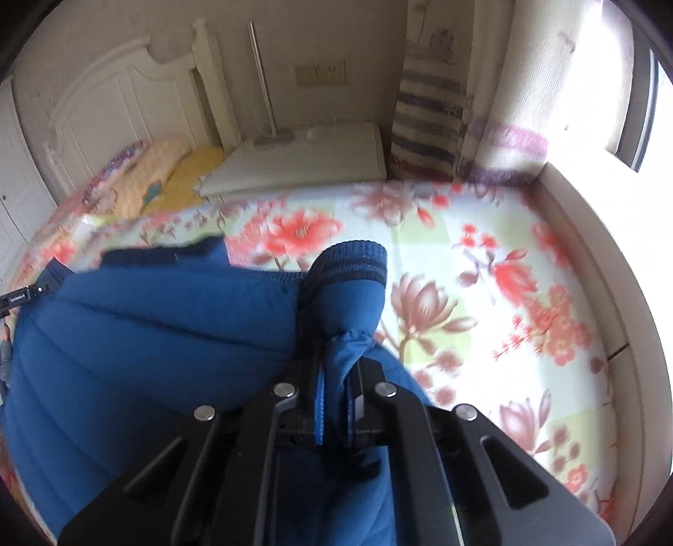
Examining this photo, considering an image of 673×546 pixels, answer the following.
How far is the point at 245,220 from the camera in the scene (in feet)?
0.949

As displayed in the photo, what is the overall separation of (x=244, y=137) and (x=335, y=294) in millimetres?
1018

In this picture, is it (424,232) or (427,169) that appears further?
(427,169)

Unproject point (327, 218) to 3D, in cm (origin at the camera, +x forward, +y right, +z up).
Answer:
(27.5, -0.9, 6.3)

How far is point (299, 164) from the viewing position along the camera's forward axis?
0.667 meters

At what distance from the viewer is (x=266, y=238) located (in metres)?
0.264

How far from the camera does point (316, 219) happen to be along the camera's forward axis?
27.6cm

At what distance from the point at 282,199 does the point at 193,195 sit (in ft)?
1.786

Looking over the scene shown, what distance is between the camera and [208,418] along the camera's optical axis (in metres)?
0.063

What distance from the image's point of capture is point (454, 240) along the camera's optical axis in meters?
0.239

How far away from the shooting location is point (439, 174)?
1.933 ft

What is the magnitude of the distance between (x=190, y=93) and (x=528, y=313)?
3.799 ft

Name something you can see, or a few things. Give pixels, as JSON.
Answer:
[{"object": "headboard", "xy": [105, 105]}]

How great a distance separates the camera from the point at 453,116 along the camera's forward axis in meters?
0.471

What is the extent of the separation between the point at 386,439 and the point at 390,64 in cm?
98.4

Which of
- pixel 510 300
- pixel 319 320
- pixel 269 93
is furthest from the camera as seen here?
pixel 269 93

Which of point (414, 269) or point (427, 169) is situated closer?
point (414, 269)

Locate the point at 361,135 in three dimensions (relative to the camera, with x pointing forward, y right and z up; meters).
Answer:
(0.759, 0.083, 0.463)
